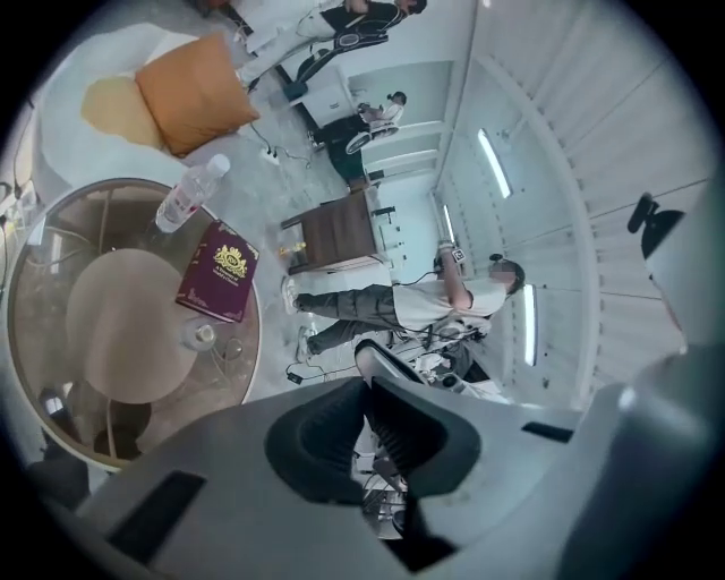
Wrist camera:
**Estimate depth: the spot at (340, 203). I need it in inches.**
46.7 in.

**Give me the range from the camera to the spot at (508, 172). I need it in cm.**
188.9 cm.

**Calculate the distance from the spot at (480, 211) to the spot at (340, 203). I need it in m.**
3.580 m.

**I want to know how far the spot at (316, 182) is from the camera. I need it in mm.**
2158 mm.

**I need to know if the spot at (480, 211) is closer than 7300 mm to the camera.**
Yes.

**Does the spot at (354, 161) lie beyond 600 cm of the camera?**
No.

